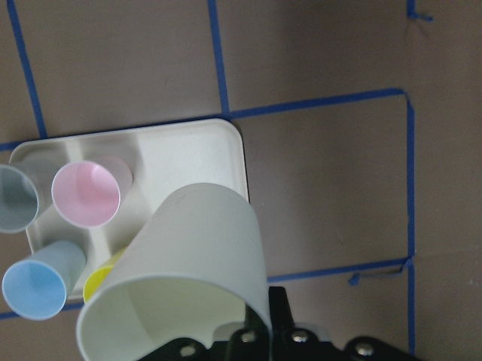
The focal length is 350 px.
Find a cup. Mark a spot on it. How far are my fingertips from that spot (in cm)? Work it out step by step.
Where the fingertips would meet: at (270, 307), depth ~ 16.0 cm
Cup: at (38, 283), depth ~ 45.3 cm
Forward = object depth - fingertip depth = 45.3 - 16.0 = 29.3 cm
Right of the fingertips ~ -27.9 cm
Down from the fingertips ~ 7.5 cm
Straight-line distance = sqrt(forward**2 + right**2 + down**2) = sqrt(29.3**2 + (-27.9)**2 + 7.5**2) = 41.1 cm
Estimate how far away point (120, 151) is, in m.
0.46
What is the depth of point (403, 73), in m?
0.44
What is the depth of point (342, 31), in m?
0.43
